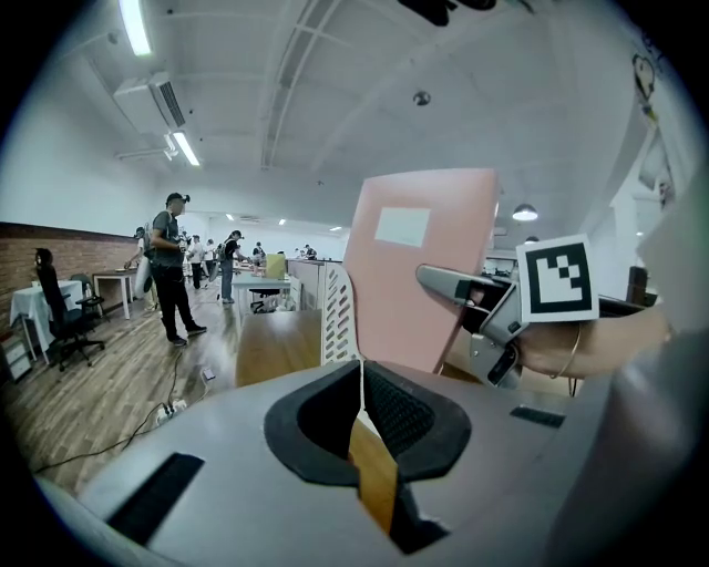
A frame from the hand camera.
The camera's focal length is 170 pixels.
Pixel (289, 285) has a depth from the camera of 184 cm.
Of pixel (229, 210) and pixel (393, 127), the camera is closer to pixel (393, 127).
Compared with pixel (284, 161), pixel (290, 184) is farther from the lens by 63 cm.
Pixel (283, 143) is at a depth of 280 cm.
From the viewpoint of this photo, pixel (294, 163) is 358 cm away.
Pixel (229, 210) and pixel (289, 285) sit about 394 cm from each other.
